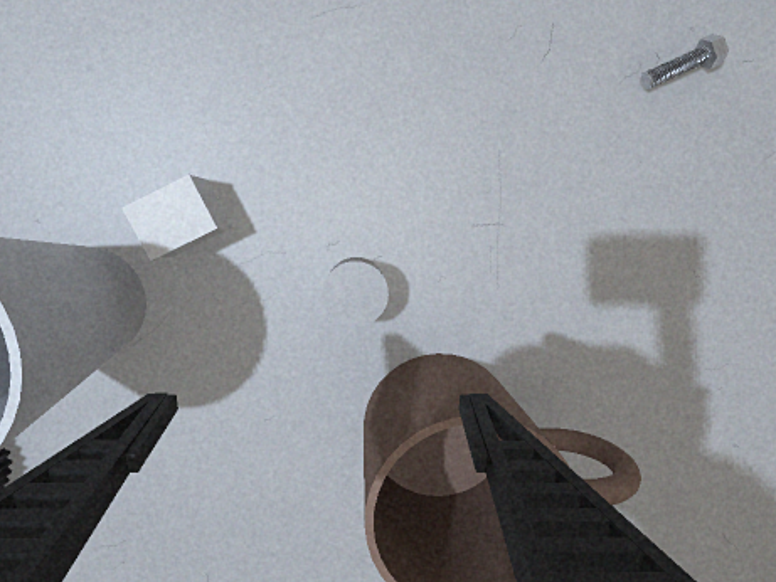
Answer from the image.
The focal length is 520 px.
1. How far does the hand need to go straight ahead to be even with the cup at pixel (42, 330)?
1.4 inches
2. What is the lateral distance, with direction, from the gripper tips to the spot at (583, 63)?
4.4 inches right
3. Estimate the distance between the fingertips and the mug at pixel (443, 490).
6.6 inches
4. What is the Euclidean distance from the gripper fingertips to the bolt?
9.3 inches
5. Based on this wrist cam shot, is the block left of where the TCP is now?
Yes
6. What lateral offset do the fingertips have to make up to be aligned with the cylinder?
0.2 inches right
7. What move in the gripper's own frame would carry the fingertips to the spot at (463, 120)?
2.2 inches right, then 2.2 inches up, then 5.9 inches forward
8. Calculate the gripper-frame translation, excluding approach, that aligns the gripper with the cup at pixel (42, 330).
3.3 inches left, then 0.1 inches up
